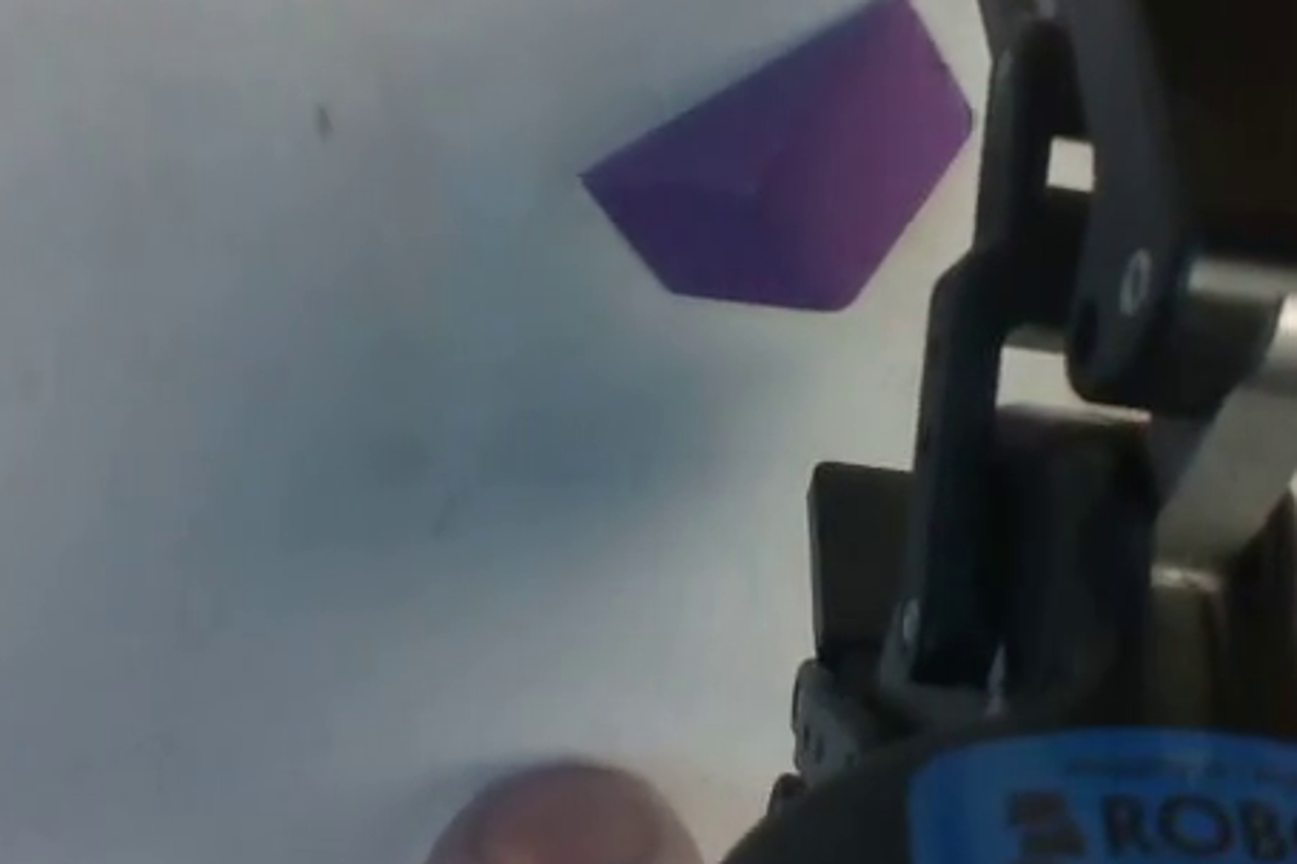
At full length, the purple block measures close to 5.7 centimeters.
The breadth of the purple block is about 3.6 centimeters.
